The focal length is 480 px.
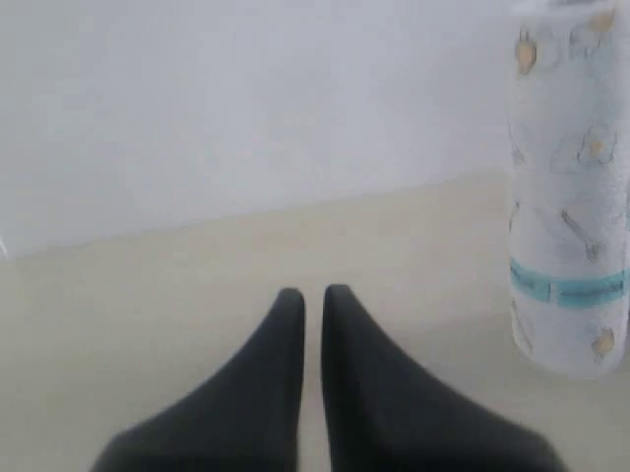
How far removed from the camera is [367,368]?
8.2cm

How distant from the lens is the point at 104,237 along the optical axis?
28.15 inches

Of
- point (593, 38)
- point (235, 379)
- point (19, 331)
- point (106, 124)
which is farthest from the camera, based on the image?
point (106, 124)

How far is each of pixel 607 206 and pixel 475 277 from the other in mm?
193

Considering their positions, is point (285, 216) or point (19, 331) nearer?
point (19, 331)

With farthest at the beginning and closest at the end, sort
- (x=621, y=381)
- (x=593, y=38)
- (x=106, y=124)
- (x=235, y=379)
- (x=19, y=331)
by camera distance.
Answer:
1. (x=106, y=124)
2. (x=19, y=331)
3. (x=621, y=381)
4. (x=593, y=38)
5. (x=235, y=379)

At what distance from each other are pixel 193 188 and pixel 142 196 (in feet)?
0.241

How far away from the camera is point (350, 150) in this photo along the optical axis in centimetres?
67.1

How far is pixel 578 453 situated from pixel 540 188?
168 millimetres

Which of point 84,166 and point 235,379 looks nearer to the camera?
point 235,379

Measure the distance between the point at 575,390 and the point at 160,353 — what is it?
0.354 metres

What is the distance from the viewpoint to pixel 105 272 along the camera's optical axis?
2.075ft

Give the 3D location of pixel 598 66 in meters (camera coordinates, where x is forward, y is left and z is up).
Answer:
(0.274, -0.160, 0.083)

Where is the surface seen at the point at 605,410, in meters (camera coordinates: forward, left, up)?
(0.329, -0.197, -0.132)

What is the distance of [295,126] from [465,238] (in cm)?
26.4

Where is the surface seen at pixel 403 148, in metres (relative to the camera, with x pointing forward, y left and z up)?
(0.674, -0.125, 0.091)

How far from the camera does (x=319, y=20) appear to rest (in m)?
0.594

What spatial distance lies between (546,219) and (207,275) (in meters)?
0.388

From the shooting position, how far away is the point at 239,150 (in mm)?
664

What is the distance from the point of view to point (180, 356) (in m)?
0.459

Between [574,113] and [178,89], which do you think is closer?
[574,113]

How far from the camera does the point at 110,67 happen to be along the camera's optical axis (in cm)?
61.1

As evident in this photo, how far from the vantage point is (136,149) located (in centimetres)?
65.9
